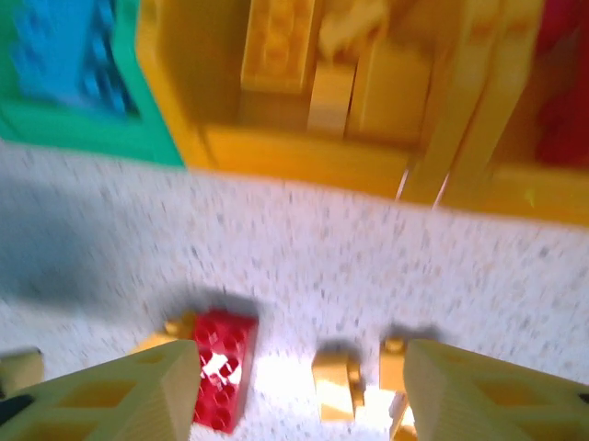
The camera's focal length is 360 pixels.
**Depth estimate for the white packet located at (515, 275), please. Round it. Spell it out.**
no white packet in this image

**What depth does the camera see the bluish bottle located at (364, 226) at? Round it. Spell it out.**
bluish bottle not visible

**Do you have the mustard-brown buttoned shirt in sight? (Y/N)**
N

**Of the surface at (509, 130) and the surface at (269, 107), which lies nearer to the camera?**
the surface at (509, 130)

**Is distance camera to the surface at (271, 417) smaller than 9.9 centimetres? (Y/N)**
N

